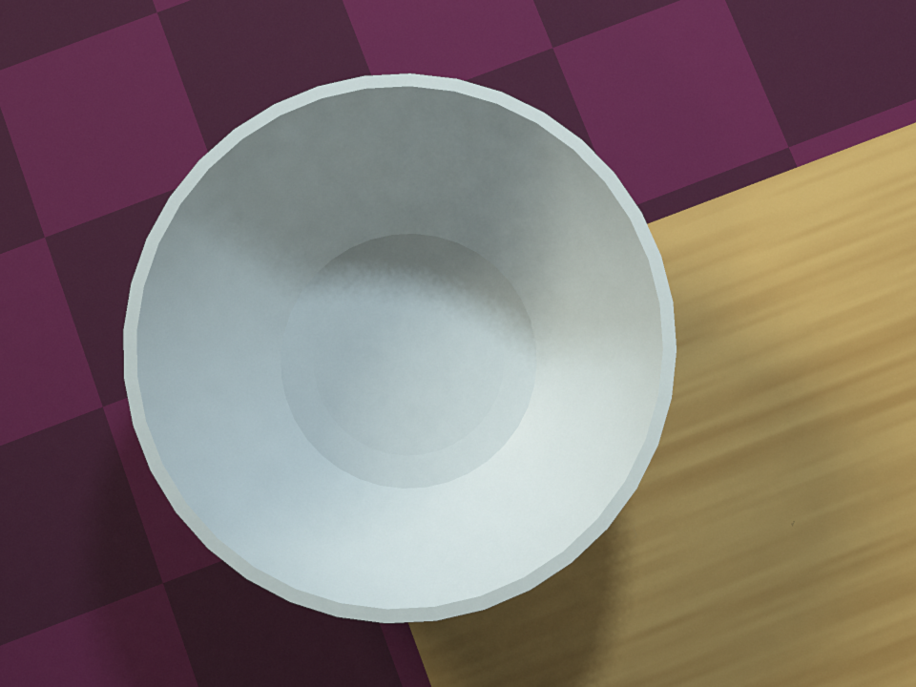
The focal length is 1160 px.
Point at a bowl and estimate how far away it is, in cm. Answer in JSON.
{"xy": [399, 348], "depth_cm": 29.9}
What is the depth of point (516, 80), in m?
0.31
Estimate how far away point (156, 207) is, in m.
0.31
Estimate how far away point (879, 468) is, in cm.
29.7
